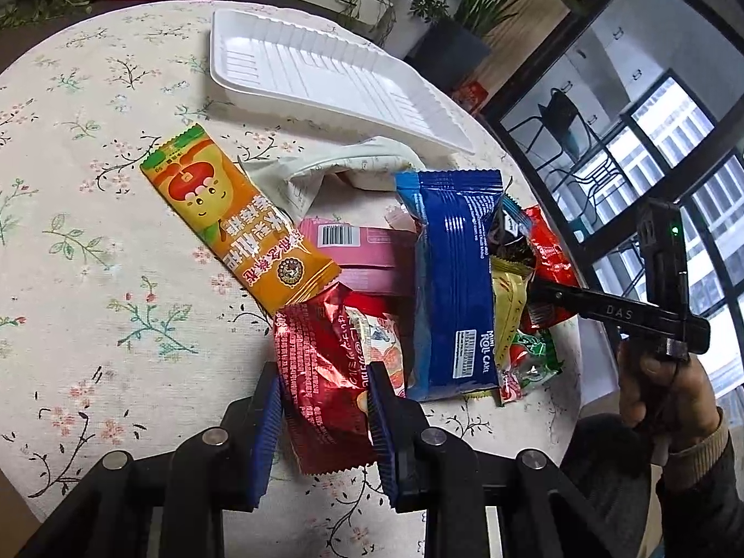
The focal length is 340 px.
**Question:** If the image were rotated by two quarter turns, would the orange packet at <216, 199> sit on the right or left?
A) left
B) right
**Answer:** B)

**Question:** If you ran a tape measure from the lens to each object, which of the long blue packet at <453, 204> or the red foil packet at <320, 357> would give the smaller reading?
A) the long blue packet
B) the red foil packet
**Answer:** B)

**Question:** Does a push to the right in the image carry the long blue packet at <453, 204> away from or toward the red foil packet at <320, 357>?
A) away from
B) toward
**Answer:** A)

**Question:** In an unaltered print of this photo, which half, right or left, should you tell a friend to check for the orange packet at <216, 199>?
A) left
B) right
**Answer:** A)

